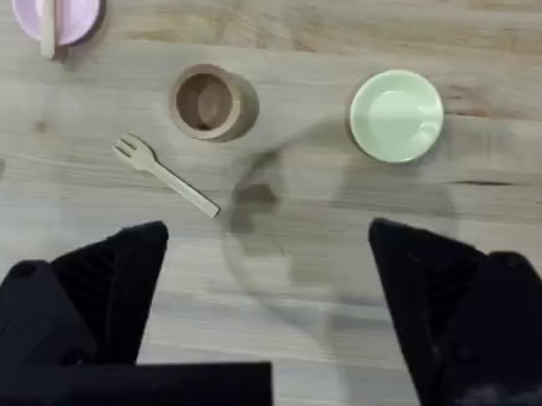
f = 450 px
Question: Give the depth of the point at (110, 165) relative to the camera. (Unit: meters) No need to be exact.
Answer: Roughly 0.41m from the viewpoint.

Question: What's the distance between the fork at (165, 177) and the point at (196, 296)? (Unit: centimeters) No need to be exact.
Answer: Roughly 12cm.

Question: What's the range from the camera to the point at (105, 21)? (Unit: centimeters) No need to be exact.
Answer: Its depth is about 40cm.

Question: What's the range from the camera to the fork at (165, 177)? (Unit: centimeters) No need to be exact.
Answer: Roughly 41cm.

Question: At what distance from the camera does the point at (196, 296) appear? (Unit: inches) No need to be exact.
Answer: About 17in from the camera.

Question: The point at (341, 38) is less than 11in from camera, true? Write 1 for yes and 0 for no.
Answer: 0

